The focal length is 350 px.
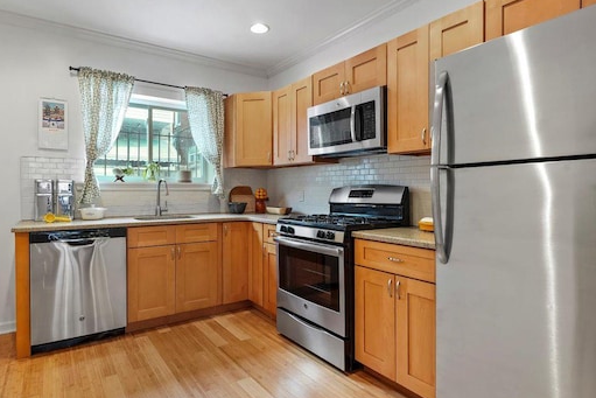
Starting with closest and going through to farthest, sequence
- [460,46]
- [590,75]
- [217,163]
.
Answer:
[590,75] → [460,46] → [217,163]

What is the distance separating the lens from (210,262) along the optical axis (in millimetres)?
3360

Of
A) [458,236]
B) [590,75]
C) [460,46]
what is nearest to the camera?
[590,75]

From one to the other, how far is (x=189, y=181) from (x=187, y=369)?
2071mm

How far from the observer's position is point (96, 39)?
10.5ft

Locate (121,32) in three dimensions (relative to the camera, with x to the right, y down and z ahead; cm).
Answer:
(-165, -156, 316)

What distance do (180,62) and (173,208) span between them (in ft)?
5.26

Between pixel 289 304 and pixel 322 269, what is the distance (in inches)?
20.1

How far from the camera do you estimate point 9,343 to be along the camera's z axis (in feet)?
8.85

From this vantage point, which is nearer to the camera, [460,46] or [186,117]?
[460,46]

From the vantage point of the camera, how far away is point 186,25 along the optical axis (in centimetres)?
306

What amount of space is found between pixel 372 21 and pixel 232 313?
298cm

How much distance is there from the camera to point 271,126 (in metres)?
3.75

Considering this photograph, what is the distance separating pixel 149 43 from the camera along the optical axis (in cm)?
344

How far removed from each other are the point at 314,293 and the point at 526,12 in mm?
2090

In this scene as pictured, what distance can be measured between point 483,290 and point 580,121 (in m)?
0.71

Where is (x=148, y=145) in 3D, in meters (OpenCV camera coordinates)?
(-1.63, -0.58, 3.73)

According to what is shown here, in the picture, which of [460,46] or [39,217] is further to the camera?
[39,217]

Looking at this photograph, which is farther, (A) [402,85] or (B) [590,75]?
(A) [402,85]

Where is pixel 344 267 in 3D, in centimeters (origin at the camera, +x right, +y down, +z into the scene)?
(30, 44, 233)

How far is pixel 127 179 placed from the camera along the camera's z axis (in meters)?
3.55

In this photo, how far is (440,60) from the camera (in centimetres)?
162

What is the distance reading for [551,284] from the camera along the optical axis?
1313 mm
